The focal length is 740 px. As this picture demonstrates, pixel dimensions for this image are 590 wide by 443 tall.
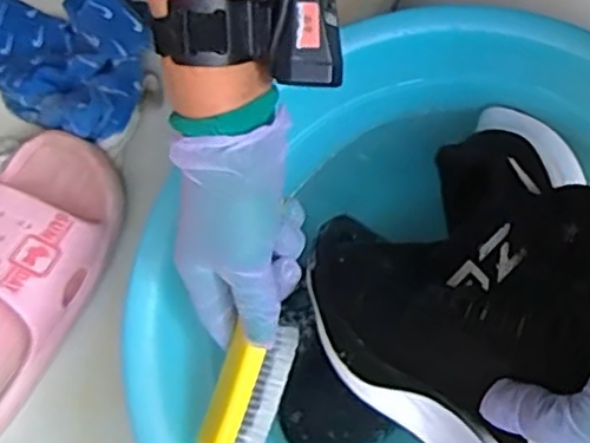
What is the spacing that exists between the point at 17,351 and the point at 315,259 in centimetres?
29.4

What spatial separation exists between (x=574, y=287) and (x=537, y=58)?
16.8 cm

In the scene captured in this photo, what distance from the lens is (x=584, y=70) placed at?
494 millimetres

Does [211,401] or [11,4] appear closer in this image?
[211,401]

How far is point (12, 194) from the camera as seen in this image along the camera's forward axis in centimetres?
64.6

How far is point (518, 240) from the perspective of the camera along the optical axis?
49.4 cm

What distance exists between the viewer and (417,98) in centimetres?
55.9

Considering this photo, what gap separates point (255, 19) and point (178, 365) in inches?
9.17

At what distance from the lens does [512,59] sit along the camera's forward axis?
0.516 metres

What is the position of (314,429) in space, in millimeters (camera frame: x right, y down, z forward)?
(19, 148, 559)

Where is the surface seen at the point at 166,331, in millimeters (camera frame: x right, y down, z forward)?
(-76, 69, 516)

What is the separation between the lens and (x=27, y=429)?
0.652 metres

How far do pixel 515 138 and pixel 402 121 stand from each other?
0.096 meters

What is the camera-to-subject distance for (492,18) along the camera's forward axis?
20.01 inches

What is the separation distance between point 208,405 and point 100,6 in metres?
0.360

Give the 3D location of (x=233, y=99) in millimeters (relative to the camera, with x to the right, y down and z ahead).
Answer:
(-30, -66, 411)

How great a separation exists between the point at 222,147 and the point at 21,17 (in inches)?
16.33

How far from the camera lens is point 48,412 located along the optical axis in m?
0.651

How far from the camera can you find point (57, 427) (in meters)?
0.648
